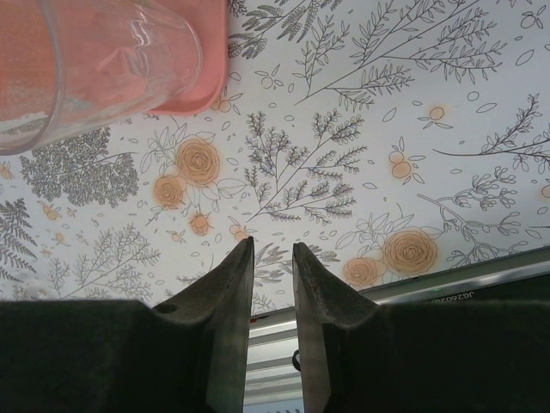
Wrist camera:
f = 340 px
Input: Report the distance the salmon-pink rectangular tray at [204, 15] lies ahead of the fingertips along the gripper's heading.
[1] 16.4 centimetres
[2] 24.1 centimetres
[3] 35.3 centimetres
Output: 1
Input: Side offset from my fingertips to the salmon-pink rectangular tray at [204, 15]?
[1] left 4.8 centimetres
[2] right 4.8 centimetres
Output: 1
